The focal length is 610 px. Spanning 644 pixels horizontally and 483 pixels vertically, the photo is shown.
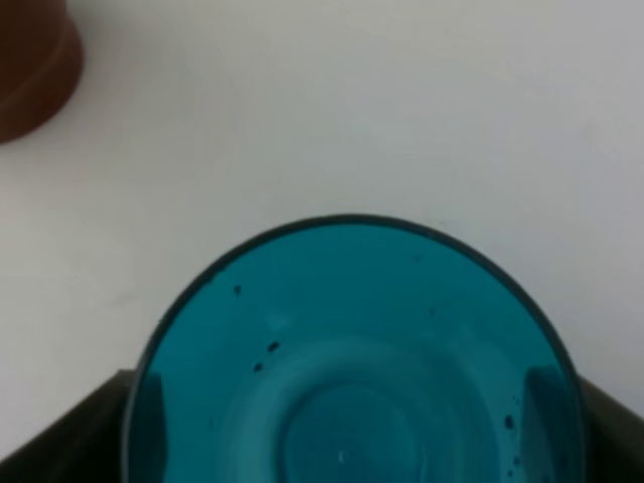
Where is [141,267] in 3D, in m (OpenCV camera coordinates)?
(-0.062, 0.008, 0.207)

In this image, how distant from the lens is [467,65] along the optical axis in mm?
235

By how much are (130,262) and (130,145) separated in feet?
0.144

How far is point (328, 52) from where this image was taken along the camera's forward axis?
235mm

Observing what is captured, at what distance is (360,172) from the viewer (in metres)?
0.220

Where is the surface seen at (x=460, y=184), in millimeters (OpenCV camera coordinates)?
(49, -21, 220)

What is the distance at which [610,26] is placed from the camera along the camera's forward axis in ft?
0.796

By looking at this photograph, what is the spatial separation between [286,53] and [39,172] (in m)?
0.099

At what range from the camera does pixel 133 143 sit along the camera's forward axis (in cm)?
22.2

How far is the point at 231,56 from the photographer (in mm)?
234

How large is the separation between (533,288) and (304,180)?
0.285ft

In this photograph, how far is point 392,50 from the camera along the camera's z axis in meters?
0.236

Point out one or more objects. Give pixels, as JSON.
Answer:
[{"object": "cup", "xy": [352, 353]}]

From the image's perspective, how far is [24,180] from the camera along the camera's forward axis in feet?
0.709

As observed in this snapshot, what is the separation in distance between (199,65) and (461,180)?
10.7cm
